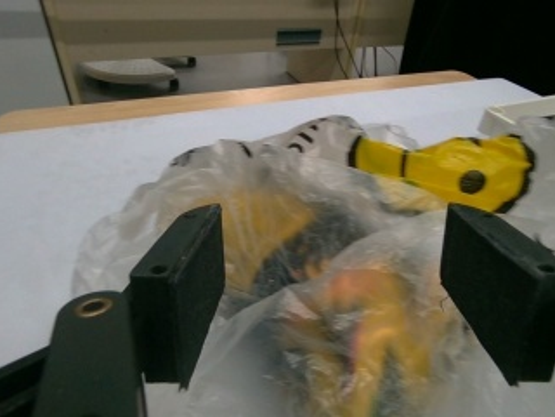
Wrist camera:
Input: How far into the scene is the spot at pixel column 35, row 26, counting from the camera? No need to be exact.
Output: ~117 cm
Input: Identify whichever of the spot at pixel column 344, row 23 and the spot at pixel column 49, row 153 lies farther from the camera.
Output: the spot at pixel column 344, row 23
Input: What's the distance from my viewpoint to the spot at pixel column 488, row 66? No need to be exact.
Output: ~127 cm
Input: Is the spot at pixel column 191, row 271 at less than 20 cm from the camera? (Y/N)
Output: Y
